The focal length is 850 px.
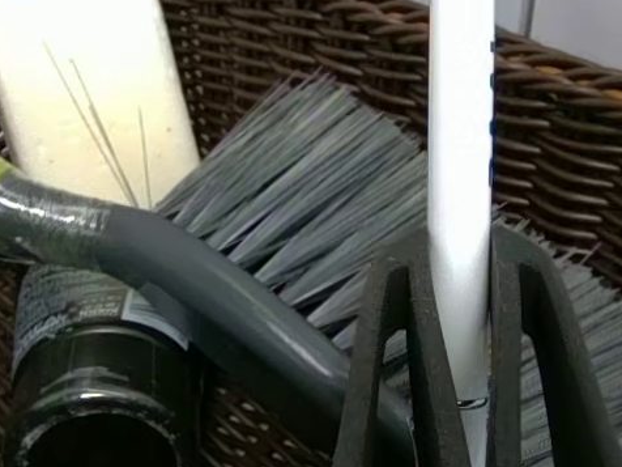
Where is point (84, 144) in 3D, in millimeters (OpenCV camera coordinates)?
(-86, -33, 338)

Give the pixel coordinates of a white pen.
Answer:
[463, 58]

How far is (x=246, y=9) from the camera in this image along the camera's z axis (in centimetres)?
33.8

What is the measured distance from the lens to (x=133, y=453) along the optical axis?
247mm

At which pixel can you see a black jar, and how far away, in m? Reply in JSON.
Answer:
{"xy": [97, 425], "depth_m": 0.242}

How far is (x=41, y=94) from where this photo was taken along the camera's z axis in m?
0.33

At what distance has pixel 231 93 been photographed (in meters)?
0.36

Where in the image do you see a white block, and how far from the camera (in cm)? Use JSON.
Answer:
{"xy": [84, 77], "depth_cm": 33.7}

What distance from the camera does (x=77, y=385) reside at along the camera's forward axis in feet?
0.80

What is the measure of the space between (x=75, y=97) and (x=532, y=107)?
0.575ft

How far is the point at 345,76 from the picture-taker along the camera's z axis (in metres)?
0.31

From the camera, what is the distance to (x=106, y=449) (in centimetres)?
24.5

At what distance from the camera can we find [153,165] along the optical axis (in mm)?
348

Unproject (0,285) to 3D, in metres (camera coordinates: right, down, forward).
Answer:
(-0.125, 0.022, 0.355)
